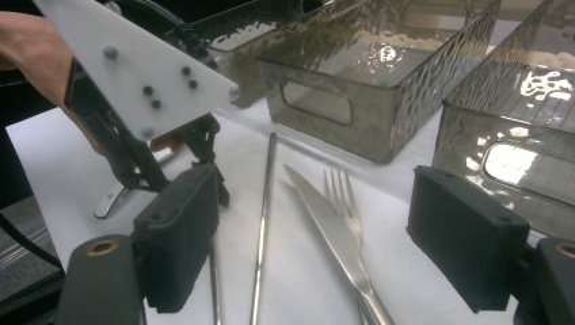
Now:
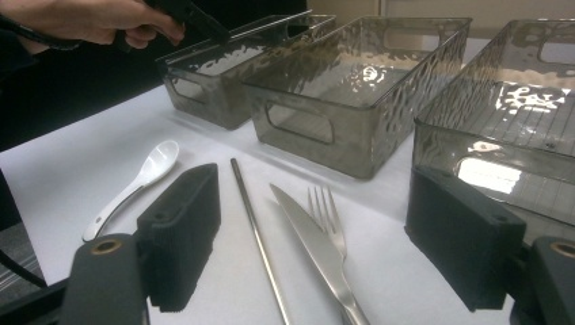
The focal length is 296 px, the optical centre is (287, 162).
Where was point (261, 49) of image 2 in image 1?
[274, 25]
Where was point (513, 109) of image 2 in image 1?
[540, 94]
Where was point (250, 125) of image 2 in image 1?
[263, 103]
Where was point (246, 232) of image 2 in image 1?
[258, 213]
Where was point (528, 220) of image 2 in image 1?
[557, 211]
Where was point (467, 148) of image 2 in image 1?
[497, 133]
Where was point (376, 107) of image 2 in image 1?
[400, 87]
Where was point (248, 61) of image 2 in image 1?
[262, 37]
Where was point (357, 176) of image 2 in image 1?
[374, 160]
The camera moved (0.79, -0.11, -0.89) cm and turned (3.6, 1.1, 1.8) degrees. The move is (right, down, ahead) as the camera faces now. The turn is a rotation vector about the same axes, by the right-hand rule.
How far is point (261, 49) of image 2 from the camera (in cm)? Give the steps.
Same point in image 1: (274, 25)
Lens distortion: small
With the camera's turn undone = (274, 25) rotated by (-3.6, -1.1, -1.8) degrees = (265, 47)
Parallax in x = 265 - 261 = 4 px, too small to triangulate
Depth: about 57.3 cm
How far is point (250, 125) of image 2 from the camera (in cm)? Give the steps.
Same point in image 1: (263, 103)
Lens distortion: small
With the camera's turn undone = (263, 103) rotated by (-3.6, -1.1, -1.8) degrees = (256, 123)
Parallax in x = 256 - 250 = 6 px, too small to triangulate
Depth: about 39.4 cm
